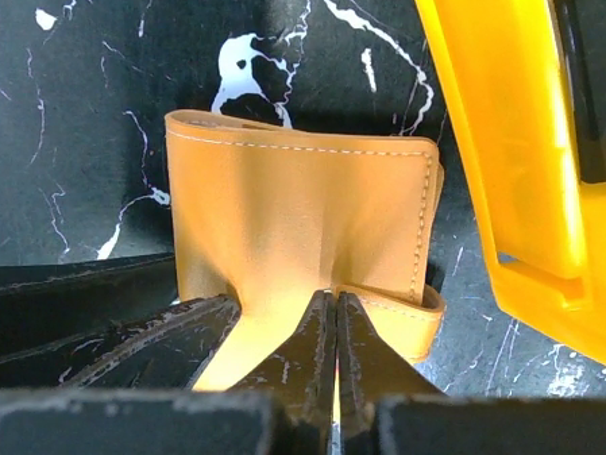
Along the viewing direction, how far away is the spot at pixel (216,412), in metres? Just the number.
0.034

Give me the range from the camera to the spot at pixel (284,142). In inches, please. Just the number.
5.4

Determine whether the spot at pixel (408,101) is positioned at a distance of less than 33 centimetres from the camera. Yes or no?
Yes

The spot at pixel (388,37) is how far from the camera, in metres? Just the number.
0.132

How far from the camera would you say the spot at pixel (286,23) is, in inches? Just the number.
5.4

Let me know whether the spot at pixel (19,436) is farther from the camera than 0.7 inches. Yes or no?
Yes

